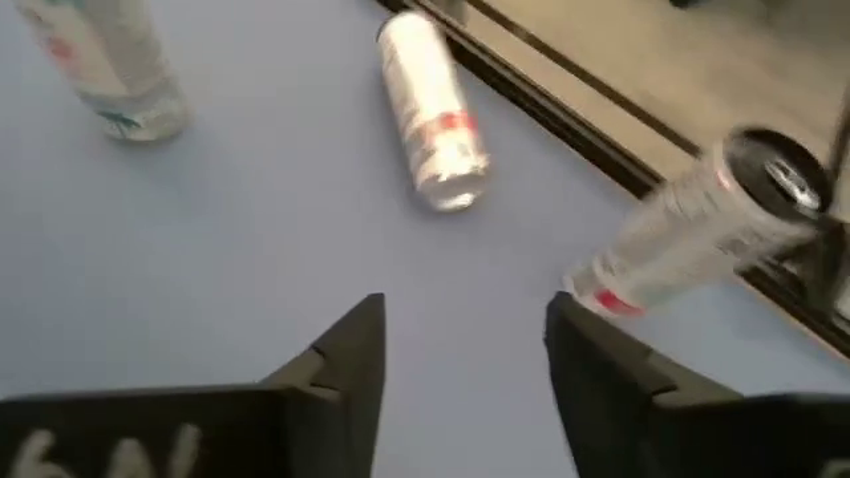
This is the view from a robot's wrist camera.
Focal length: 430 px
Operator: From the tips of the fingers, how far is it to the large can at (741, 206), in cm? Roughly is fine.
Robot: That's about 15 centimetres.
